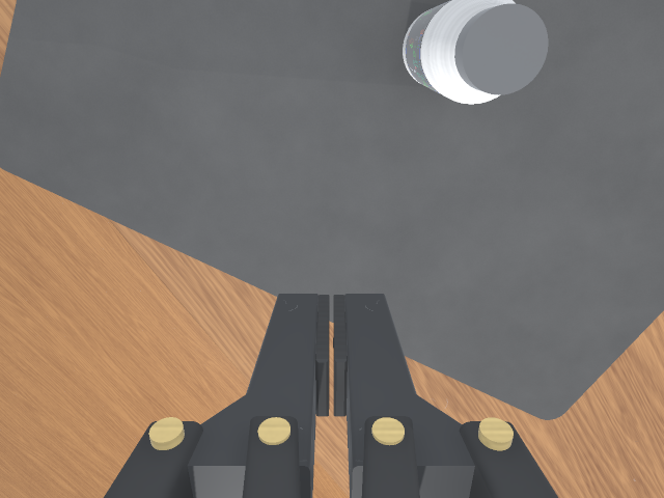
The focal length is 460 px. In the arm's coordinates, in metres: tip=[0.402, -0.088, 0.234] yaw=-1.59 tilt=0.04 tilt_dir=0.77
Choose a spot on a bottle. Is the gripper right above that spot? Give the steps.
Bottle: pixel (476, 49)
Going straight down, the gripper lands at: (340, 142)
Offset right in the image ≈ 0.049 m
Offset up in the image ≈ 0.057 m
Image right, in the arm's axes = (cos(yaw), sin(yaw)) = (cos(-1.59), sin(-1.59)) = (-0.019, -1.000)
Image up, in the arm's axes = (-sin(yaw), cos(yaw)) = (1.000, -0.019)
Move = offset right × image right + offset up × image up = 0.049 × (-0.019, -1.000) + 0.057 × (1.000, -0.019) = (0.056, -0.050) m
New position = tip + move = (0.402, -0.088) + (0.056, -0.050) = (0.458, -0.138) m
Distance to move = √(0.056² + (-0.050)²) = 0.075 m
Lined up (within 0.02 m)? 0.075 ≥ 0.02, so no
